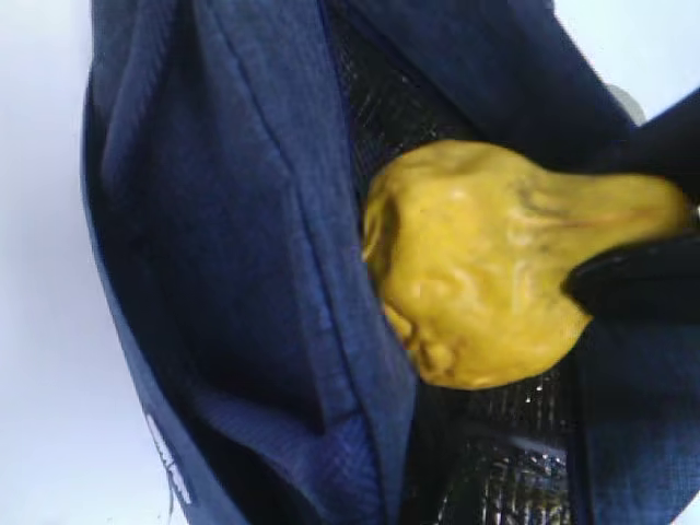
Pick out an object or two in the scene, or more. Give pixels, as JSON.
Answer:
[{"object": "pear", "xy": [476, 264]}]

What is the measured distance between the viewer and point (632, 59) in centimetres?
36.8

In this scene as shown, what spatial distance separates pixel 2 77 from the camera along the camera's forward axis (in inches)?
10.15

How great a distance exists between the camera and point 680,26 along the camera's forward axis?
376mm

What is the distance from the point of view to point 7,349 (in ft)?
0.820

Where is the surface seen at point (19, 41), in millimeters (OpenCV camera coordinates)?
(-160, -99, 259)

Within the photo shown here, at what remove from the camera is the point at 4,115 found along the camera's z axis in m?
0.256

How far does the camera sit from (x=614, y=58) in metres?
0.365

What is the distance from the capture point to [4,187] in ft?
0.834

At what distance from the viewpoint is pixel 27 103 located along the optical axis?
25.8 centimetres
